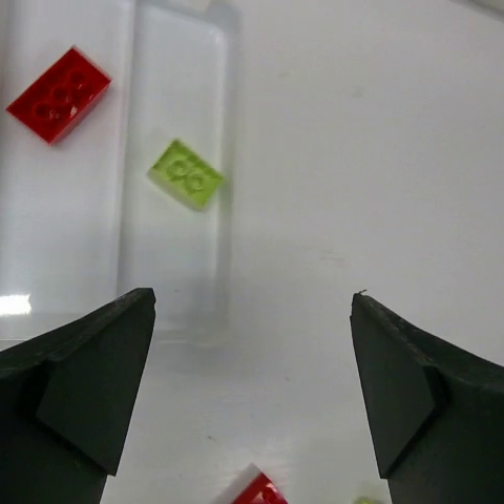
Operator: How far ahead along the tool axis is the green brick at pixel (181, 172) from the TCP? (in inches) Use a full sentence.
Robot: Depth-wise, along the approach, the green brick at pixel (181, 172) lies in front of the fingers by 6.2 inches.
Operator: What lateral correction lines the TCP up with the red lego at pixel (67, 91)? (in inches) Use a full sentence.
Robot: In the left-right direction, the red lego at pixel (67, 91) is displaced from the claw by 5.0 inches to the left.
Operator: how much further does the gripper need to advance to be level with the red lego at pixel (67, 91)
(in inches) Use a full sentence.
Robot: The fingertips would draw even with the red lego at pixel (67, 91) after a forward move of 6.9 inches.
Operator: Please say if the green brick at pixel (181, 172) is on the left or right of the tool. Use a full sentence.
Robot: The green brick at pixel (181, 172) is positioned to the gripper's left.
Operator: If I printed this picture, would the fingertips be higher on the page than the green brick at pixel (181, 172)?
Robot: No.
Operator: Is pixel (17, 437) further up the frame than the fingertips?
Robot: No.
